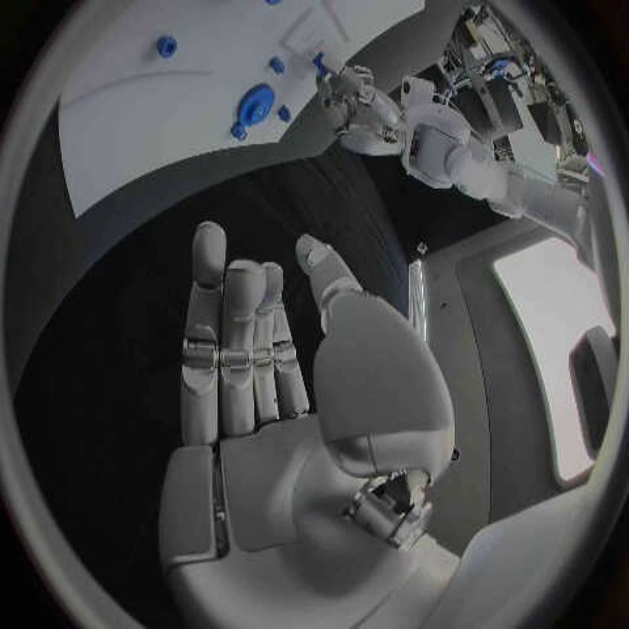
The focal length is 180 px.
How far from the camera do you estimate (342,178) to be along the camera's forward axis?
1.54 meters

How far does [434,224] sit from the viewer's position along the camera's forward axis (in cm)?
219.5

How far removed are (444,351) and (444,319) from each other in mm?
344

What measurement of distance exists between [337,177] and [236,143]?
1.51m

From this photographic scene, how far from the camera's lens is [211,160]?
0.749ft

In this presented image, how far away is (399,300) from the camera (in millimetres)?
1958

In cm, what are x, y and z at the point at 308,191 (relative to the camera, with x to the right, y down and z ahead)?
(-0.8, -65.1, 106.4)

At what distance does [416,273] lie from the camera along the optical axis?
2352 millimetres

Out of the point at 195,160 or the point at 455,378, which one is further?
the point at 455,378

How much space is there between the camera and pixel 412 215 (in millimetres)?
2328

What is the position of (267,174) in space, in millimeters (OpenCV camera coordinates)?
(-225, -600, 820)

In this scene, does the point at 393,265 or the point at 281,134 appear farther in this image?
the point at 393,265

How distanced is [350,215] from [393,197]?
4.960ft

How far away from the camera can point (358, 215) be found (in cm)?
159.7

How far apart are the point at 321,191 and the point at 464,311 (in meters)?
1.62

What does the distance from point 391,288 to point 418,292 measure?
574mm

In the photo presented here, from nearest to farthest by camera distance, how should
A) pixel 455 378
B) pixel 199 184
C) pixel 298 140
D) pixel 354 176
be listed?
pixel 199 184 → pixel 298 140 → pixel 455 378 → pixel 354 176

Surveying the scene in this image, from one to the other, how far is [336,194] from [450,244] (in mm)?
2132

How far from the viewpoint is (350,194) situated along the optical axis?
5.209 feet

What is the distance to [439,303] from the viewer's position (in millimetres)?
1675

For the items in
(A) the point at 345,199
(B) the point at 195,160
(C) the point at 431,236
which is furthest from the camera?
(C) the point at 431,236

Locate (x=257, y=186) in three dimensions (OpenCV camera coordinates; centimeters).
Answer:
(-25.6, -50.1, 75.6)

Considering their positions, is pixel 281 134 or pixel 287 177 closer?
pixel 281 134
